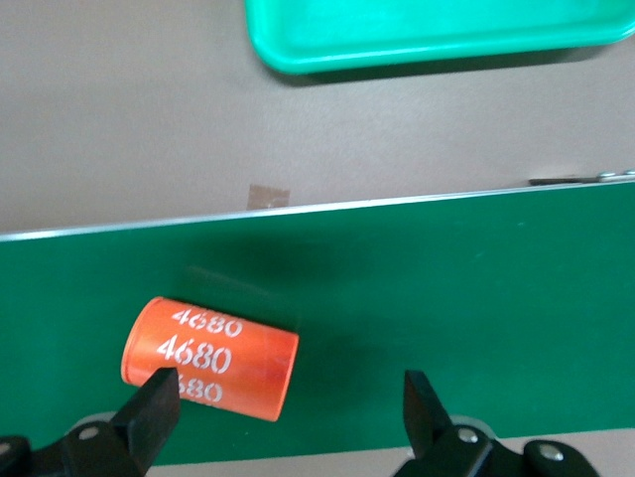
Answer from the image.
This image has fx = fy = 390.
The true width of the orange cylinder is 4.6 cm.
